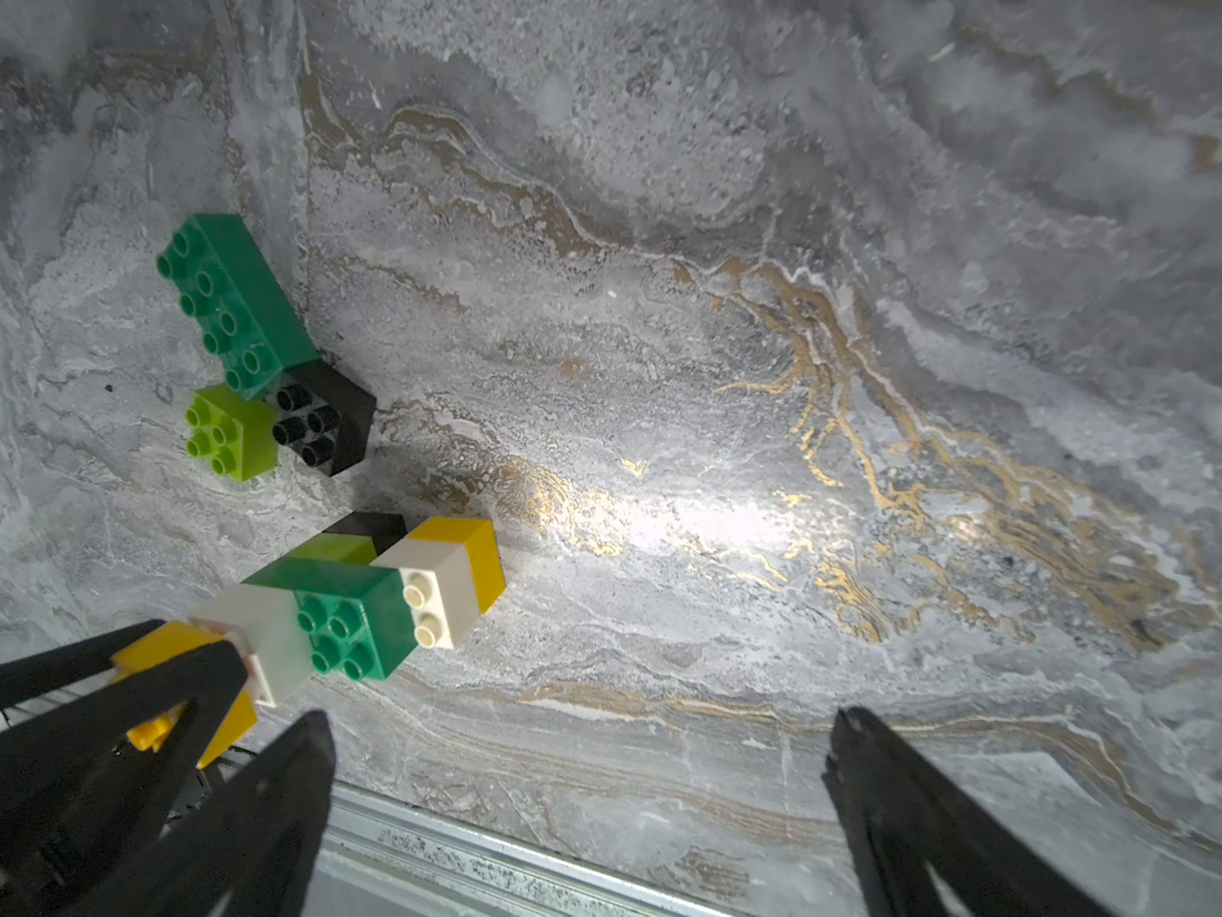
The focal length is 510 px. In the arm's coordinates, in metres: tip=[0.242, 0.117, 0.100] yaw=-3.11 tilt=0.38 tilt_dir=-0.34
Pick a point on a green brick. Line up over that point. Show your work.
Green brick: at (212, 262)
Spot straight below the gripper: (689, 515)
Offset right in the image ~ -0.191 m
Offset up in the image ~ 0.077 m
Image right, in the arm's axes = (cos(yaw), sin(yaw)) = (cos(-3.11), sin(-3.11)) = (-1.000, -0.032)
Image up, in the arm's axes = (-sin(yaw), cos(yaw)) = (0.032, -1.000)
Move = offset right * image right + offset up * image up = -0.191 * (-1.000, -0.032) + 0.077 * (0.032, -1.000) = (0.193, -0.071) m
Target = tip + move = (0.242, 0.117) + (0.193, -0.071) = (0.435, 0.046) m
Length of the move = sqrt(0.193**2 + (-0.071)**2) = 0.206 m
Lined up before the move (within 0.02 m)? 0.206 >= 0.02, so no
